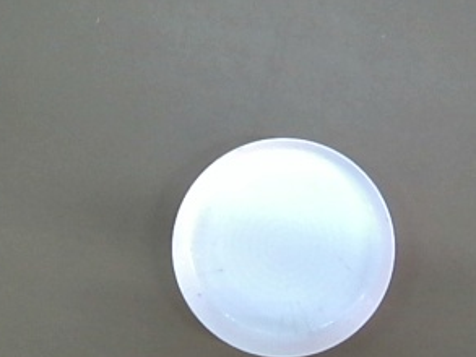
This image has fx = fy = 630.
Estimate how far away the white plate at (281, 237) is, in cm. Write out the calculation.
Physical span ≈ 18.4 cm
Opposite edges: (206, 326), (361, 171)
Span in the image = √((361 − 206)² + (326 − 171)²) = 219 px
Depth = focal length × physical span ÷ span in the image = 630 × 18.4 ÷ 219 = 52.9 cm
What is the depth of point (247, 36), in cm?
52.8
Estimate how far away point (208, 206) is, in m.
0.53
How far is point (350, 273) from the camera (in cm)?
53.5
